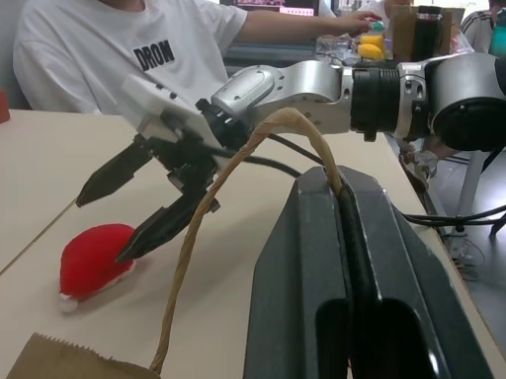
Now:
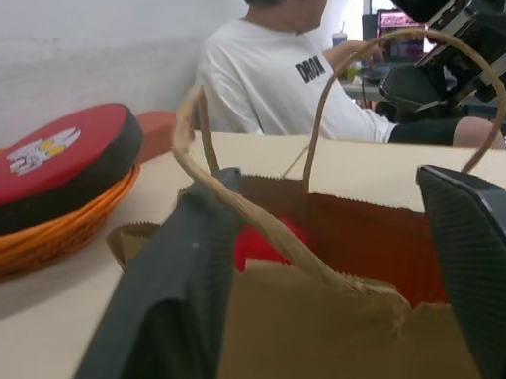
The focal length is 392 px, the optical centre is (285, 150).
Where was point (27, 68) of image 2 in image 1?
out of view
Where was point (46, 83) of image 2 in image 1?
out of view
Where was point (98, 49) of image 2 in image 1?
out of view
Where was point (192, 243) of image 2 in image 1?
on the gripper
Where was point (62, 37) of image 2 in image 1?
out of view
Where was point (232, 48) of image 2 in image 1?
[59, 16]
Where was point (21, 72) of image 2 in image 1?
out of view
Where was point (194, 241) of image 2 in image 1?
on the gripper
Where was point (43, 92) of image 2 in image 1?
out of view
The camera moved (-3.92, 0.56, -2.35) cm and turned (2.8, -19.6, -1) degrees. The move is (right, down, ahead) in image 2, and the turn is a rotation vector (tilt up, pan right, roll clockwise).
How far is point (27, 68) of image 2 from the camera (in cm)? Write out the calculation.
In image 1: out of view, so can't triangulate
Estimated depth ≈ 67.8 cm
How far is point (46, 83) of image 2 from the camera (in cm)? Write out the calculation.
In image 1: out of view, so can't triangulate
Estimated depth ≈ 71.1 cm
